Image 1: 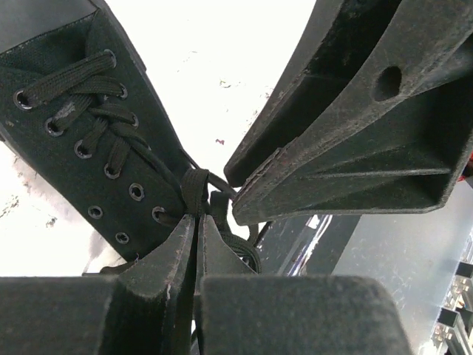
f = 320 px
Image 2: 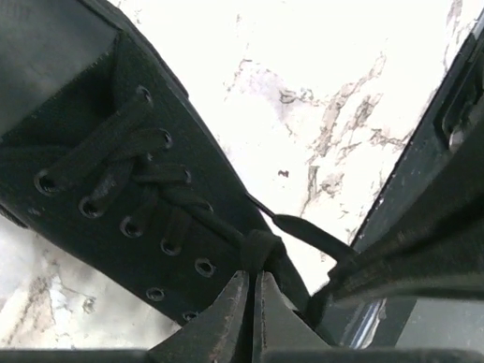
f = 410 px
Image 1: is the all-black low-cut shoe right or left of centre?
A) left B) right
A

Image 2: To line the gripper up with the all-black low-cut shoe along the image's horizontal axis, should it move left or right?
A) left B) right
A

